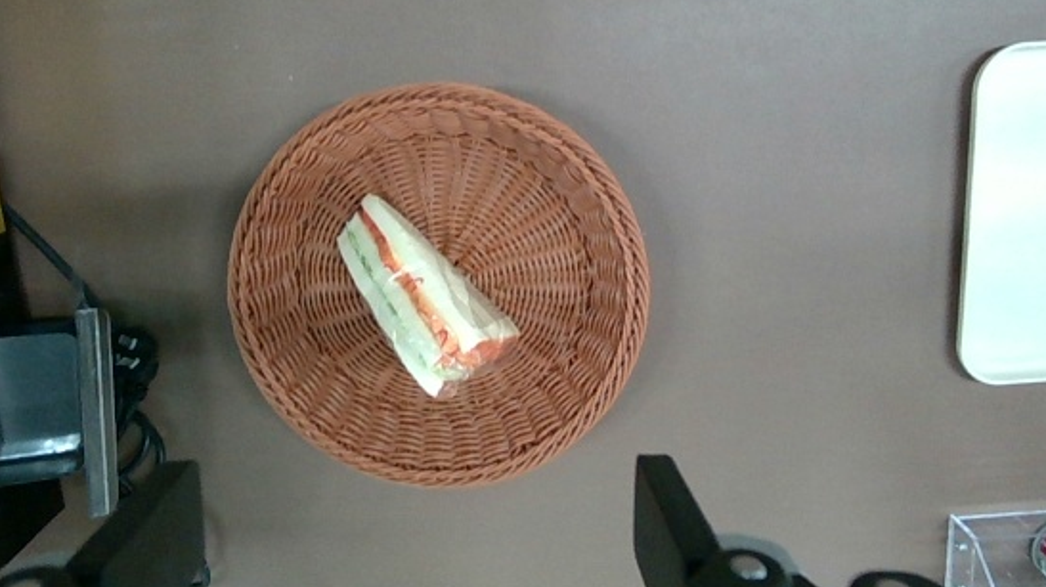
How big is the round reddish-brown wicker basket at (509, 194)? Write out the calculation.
Physical span ≈ 29.2 cm
Edge pixels: (228, 284), (649, 284)
Span in the image = 649 - 228 = 421 px
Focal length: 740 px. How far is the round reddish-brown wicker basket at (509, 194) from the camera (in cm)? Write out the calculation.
Distance from the camera = focal length * physical span / span in the image = 740 * 29.2 / 421 = 51.3 cm
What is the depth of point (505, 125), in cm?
49.9
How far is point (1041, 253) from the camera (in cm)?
57.0
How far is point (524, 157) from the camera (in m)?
0.54
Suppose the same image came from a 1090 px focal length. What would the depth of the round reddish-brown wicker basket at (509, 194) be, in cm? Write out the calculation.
Distance from the camera = focal length * physical span / span in the image = 1090 * 29.2 / 421 = 75.6 cm
